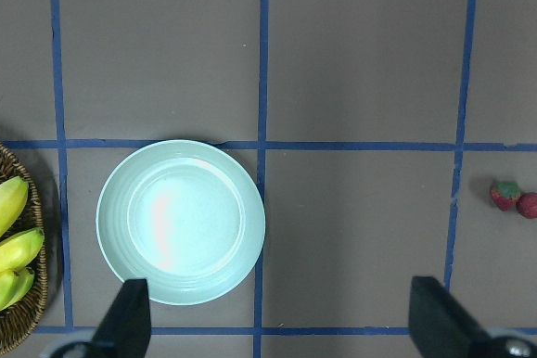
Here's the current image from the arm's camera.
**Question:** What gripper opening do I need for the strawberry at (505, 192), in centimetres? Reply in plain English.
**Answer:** Maybe 3.2 cm.

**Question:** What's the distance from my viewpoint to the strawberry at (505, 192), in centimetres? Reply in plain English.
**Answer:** It's roughly 50.5 cm from the lens.

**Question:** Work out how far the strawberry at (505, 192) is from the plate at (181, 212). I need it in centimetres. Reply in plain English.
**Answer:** Somewhere around 38.2 cm.

